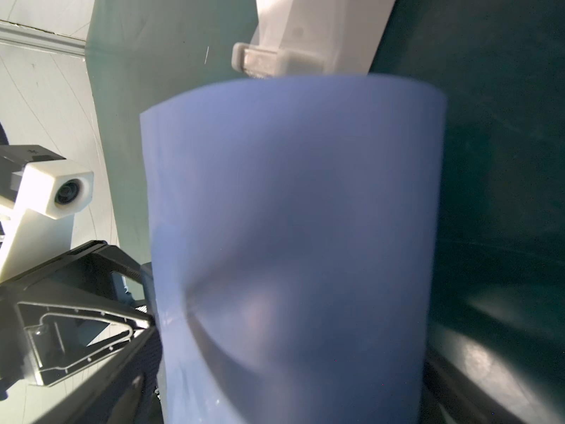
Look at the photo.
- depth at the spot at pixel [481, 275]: 9.6 cm
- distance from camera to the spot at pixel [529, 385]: 9.2 cm
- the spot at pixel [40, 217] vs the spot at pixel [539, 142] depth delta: 8.3 cm
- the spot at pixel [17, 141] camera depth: 53.1 cm
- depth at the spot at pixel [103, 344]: 17.5 cm
